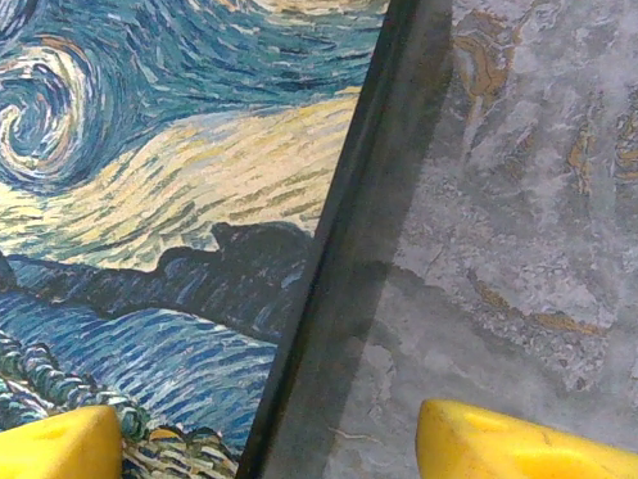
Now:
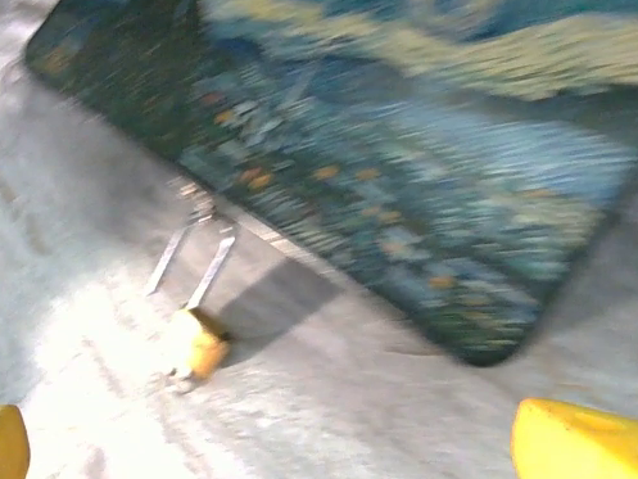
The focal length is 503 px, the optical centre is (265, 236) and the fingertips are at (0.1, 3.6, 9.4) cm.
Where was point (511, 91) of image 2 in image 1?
[117, 264]
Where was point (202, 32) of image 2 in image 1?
out of view
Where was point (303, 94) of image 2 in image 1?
out of view
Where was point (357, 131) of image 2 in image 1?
out of view
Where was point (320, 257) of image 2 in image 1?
out of view
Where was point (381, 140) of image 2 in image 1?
out of view
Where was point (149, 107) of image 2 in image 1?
out of view
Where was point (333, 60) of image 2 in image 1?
out of view
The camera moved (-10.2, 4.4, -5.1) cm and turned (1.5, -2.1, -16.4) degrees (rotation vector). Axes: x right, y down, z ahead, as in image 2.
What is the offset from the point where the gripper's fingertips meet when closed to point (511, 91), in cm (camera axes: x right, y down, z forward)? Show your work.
Same point in image 1: (117, 264)
Lens distortion: small
With the camera's turn undone = (117, 264) rotated by (-1.5, 2.1, 16.4) degrees = (133, 237)
Shift in x = 133 - 511 = -378 px
Pixels from centre = 133 - 265 = -132 px
Depth = (focal length * move right - pixels from centre * move ahead) / shift = (503 * (-10.2) - (-132) * (-5.1)) / (-378) = (-5130.6 - 673.2) / (-378) = -5803.8 / (-378) = 15.4 cm
Right of the camera = (x - centre x) * depth / focal length = (511 - 265) * 15.4 / 503 = 7.5 cm
Down from the camera = (y - centre y) * depth / focal length = (91 - 236) * 15.4 / 503 = -4.4 cm
Offset = (right, down, depth) - fingertips = (7.5, -4.4, 15.4) - (0.1, 3.6, 9.4) = (7.4, -8.0, 6.0) cm
Between the fingers? no
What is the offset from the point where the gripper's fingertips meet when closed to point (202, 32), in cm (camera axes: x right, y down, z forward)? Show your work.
Same point in image 1: out of view, so can't triangulate
Depth ~ 20.0 cm
Right of the camera = (x - centre x) * depth / focal length = (202 - 265) * 20.0 / 503 = -2.5 cm
Down from the camera = (y - centre y) * depth / focal length = (32 - 236) * 20.0 / 503 = -8.1 cm
Offset = (right, down, depth) - fingertips = (-2.5, -8.1, 20.0) - (0.1, 3.6, 9.4) = (-2.6, -11.7, 10.6) cm
Between the fingers? no
